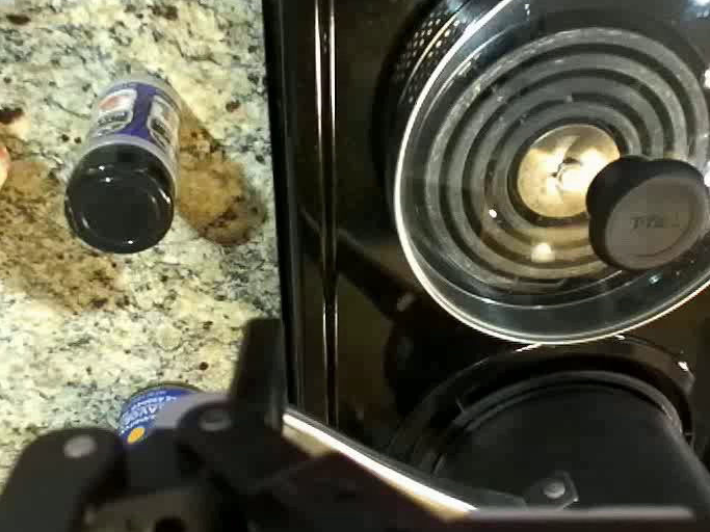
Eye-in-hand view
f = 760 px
(1) How wide does the hand have to open to take the black knob near (650, 206)? In inches, please. Answer in JSON.
Solution: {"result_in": 2.0}
